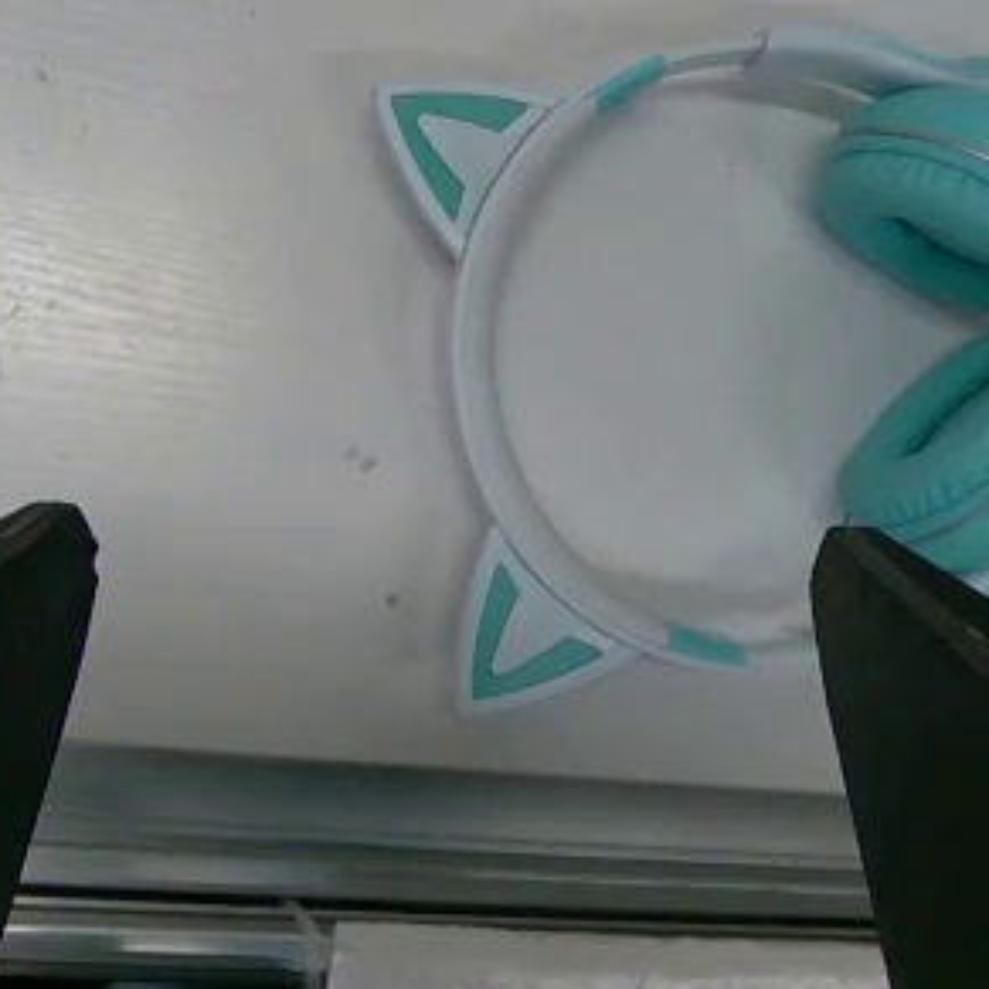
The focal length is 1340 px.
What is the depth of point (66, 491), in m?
0.351
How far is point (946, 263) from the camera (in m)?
0.386
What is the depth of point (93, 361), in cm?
35.4
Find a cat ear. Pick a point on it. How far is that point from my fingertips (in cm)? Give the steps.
Where the fingertips would meet: at (445, 542), depth ≈ 14.9 cm
Cat ear: at (450, 134), depth ≈ 35.9 cm
Forward = object depth − fingertip depth = 35.9 − 14.9 = 21.0 cm
Right of the fingertips ≈ -0.7 cm
Down from the fingertips ≈ -8.6 cm
Total distance = √(forward² + right² + down²) = √(21.0² + (-0.7)² + (-8.6)²) = 22.7 cm
